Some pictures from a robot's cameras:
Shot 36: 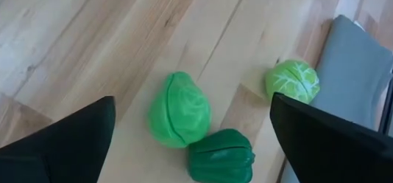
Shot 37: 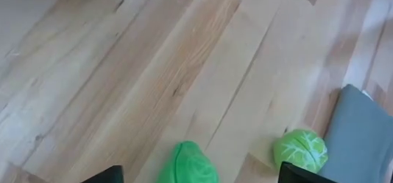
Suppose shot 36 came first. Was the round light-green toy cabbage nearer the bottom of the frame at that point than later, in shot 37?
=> No
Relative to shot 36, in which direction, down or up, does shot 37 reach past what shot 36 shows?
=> Up
